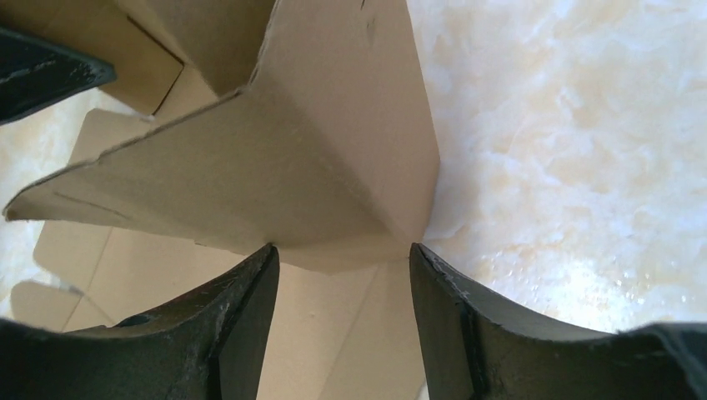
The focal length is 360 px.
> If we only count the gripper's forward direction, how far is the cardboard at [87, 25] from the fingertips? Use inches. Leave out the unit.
6.5
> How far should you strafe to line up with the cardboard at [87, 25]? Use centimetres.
left: 17.5
